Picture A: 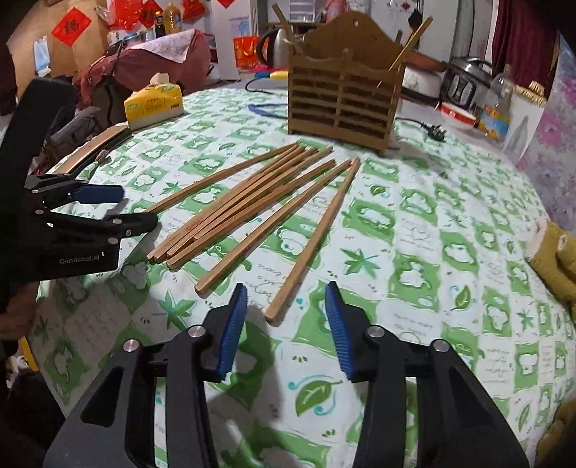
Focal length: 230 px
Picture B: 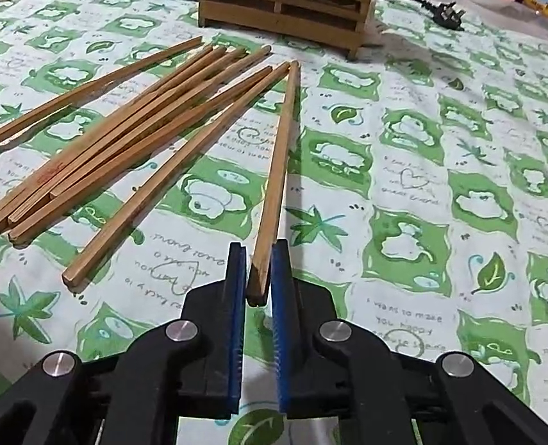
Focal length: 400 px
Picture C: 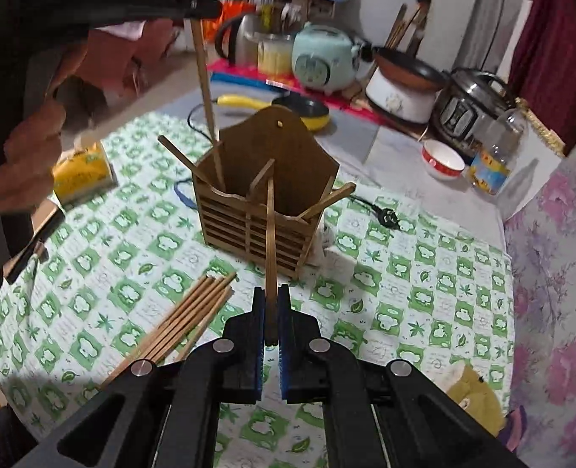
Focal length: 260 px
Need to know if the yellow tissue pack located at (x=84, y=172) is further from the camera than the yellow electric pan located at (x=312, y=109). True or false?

false

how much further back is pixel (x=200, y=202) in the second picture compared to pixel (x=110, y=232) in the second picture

2.3 centimetres.

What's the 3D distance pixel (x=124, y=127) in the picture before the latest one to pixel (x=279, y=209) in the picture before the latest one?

The distance is about 9.7 centimetres.

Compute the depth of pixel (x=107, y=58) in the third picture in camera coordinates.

Its depth is about 101.7 centimetres.

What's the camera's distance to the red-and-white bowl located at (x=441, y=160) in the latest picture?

About 53.6 centimetres.

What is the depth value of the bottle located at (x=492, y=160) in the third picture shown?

Maybe 47.8 centimetres.

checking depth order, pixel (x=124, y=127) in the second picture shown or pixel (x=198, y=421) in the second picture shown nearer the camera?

Should be pixel (x=198, y=421) in the second picture shown.

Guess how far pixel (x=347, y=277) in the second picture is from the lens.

Estimated at 16.2 centimetres.

